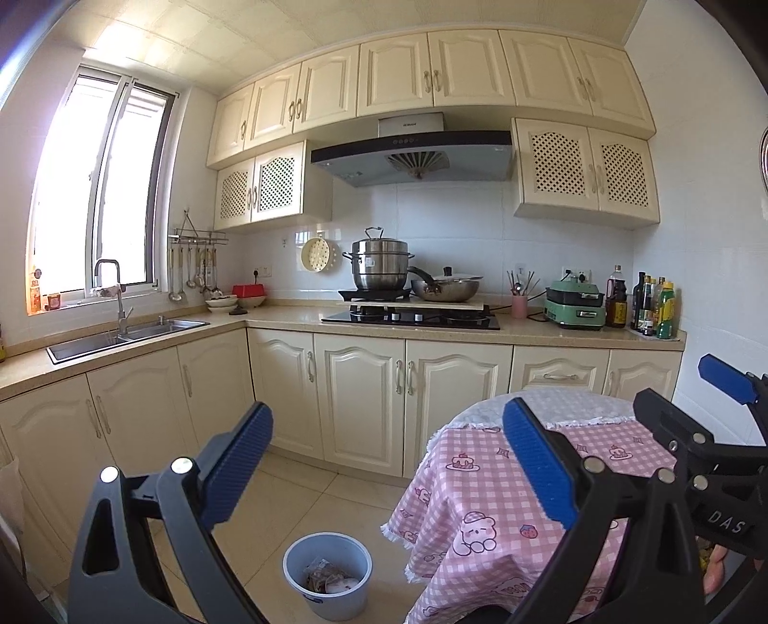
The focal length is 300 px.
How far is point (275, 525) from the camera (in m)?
0.961
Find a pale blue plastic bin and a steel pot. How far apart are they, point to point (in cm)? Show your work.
Pale blue plastic bin: pixel (340, 549), depth ≈ 70.5 cm
Steel pot: pixel (446, 289), depth ≈ 122.0 cm
Offset in the image plane ≈ 92.7 cm
Depth offset = 122.0 - 70.5 = 51.5 cm
Distance = sqrt(offset in the image plane^2 + depth offset^2) = sqrt(92.7^2 + 51.5^2) = 106.0 cm
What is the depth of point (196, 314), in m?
1.579
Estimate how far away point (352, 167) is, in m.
1.328
